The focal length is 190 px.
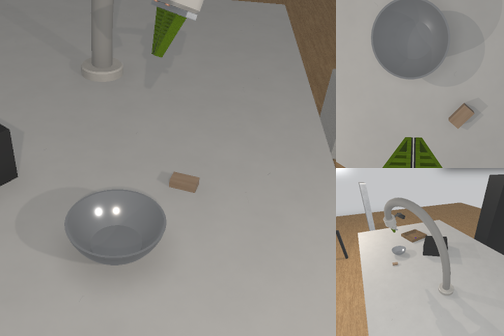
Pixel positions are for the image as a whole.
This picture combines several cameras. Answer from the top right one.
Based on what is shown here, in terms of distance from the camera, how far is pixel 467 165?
353 millimetres

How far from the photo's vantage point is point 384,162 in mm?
378

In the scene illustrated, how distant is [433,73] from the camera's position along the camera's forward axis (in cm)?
32.5

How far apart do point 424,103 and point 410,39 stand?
0.381 ft

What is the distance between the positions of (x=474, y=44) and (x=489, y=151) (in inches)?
7.68

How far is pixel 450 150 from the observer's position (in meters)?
0.351

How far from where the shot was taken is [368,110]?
1.175 feet

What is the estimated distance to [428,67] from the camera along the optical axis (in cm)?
29.7

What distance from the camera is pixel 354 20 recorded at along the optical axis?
0.324 m

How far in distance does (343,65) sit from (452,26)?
210 millimetres

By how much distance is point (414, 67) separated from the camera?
31.1 cm

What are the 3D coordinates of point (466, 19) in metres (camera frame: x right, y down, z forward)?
(0.075, -0.103, 0.299)

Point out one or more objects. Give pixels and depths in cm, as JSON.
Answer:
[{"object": "bowl", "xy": [410, 38], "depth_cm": 31.3}, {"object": "block", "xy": [461, 115], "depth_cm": 32.1}]

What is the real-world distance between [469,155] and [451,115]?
0.087 m

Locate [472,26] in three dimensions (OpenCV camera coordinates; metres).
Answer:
(0.083, -0.092, 0.300)
